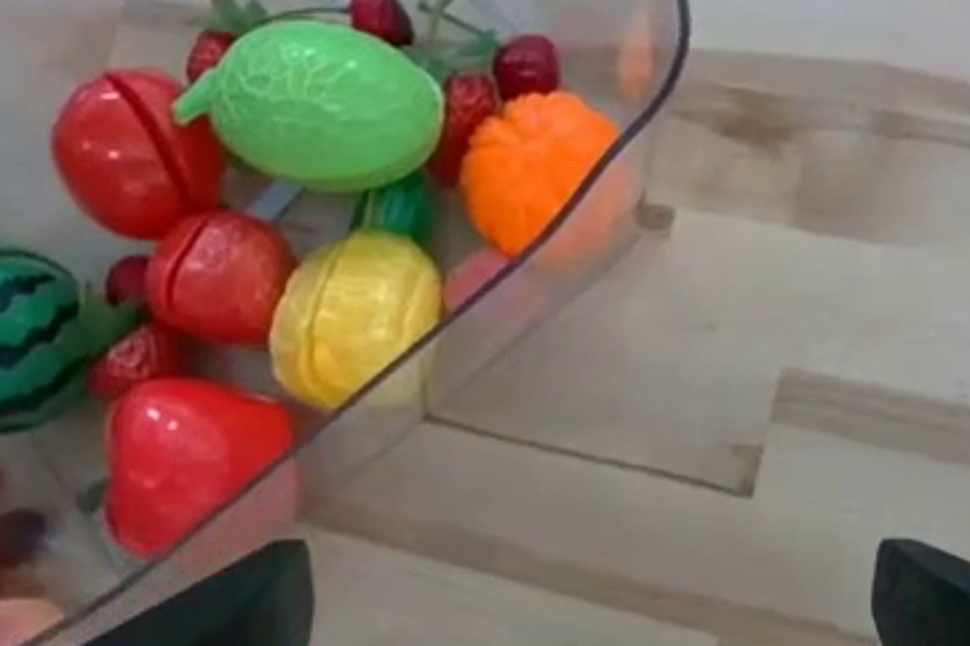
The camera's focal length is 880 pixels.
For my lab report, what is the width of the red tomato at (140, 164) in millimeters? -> 45
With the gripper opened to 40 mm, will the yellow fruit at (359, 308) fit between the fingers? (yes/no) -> no
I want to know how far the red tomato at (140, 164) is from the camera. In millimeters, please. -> 268
